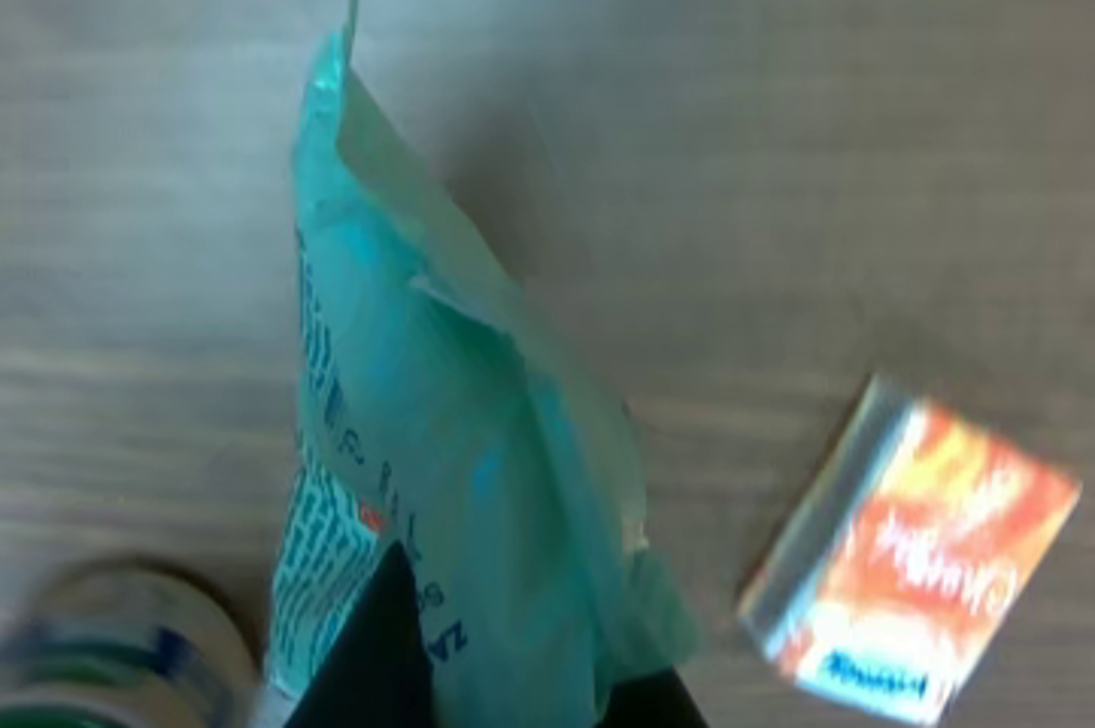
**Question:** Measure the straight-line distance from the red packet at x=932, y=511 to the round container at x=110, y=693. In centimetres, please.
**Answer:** 19.0 centimetres.

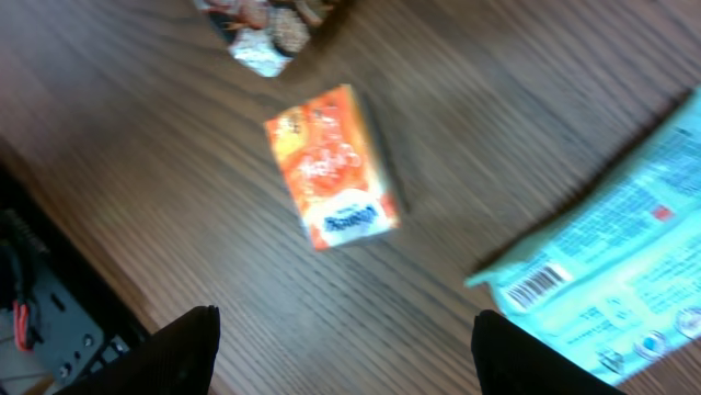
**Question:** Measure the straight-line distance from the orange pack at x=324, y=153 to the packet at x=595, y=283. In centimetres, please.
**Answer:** 13.8 centimetres.

